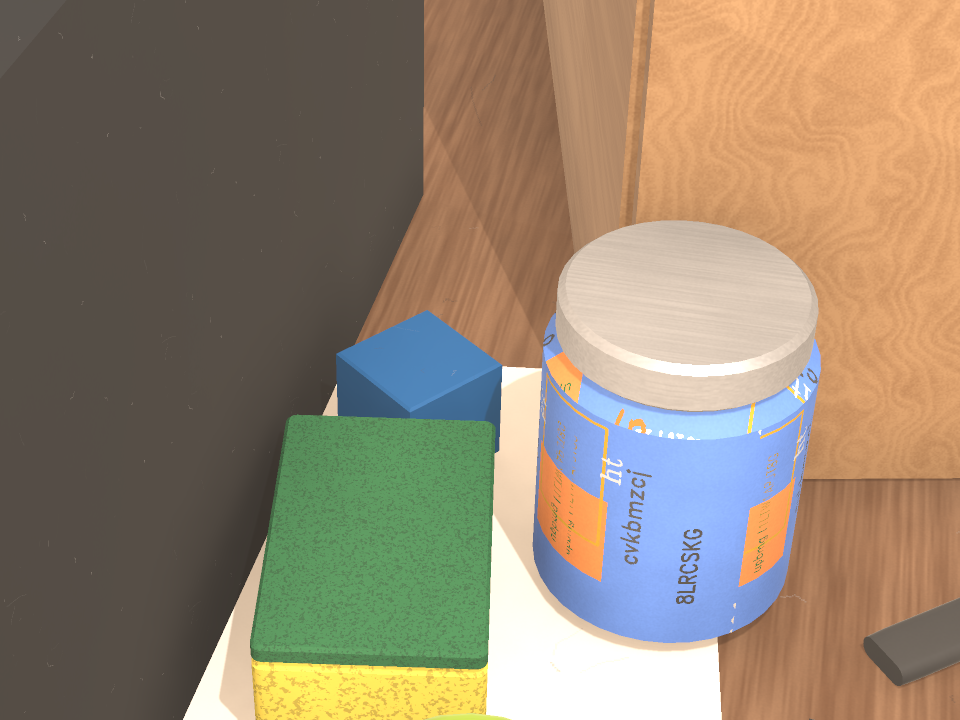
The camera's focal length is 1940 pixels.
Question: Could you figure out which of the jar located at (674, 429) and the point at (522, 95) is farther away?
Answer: It would be the point at (522, 95).

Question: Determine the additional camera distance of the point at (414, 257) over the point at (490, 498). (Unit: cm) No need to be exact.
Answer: Approximately 16 cm.

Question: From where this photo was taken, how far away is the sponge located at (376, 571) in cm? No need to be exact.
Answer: 51 cm from the camera.

